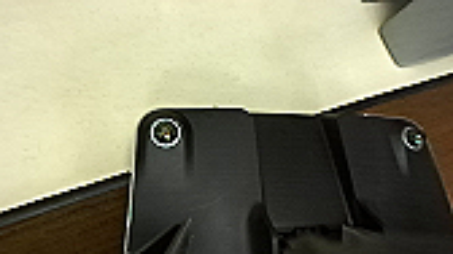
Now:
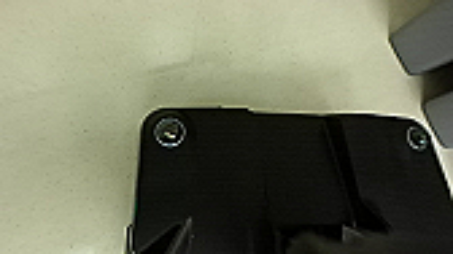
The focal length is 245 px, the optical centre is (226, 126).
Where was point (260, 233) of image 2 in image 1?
[257, 234]
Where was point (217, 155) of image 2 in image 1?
[214, 156]
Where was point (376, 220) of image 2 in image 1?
[373, 220]
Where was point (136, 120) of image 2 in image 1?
[132, 121]
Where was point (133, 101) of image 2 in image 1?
[129, 102]
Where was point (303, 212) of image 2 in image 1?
[300, 212]
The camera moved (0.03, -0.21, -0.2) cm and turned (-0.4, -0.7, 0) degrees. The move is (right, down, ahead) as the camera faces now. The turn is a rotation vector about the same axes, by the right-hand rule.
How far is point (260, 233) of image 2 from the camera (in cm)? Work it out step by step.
Same point in image 1: (257, 234)
Lens distortion: small
With the camera's turn undone = (257, 234) rotated by (0.4, 0.7, 0) degrees = (260, 232)
Disparity in y = 232 - 233 = -1 px, too small to triangulate
Estimated depth: about 40.8 cm
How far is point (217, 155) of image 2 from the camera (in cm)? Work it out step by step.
Same point in image 1: (214, 156)
Lens distortion: small
With the camera's turn undone = (214, 156) rotated by (0.4, 0.7, 0) degrees = (217, 154)
Disparity in y = 154 - 155 = -1 px, too small to triangulate
Estimated depth: about 44.9 cm
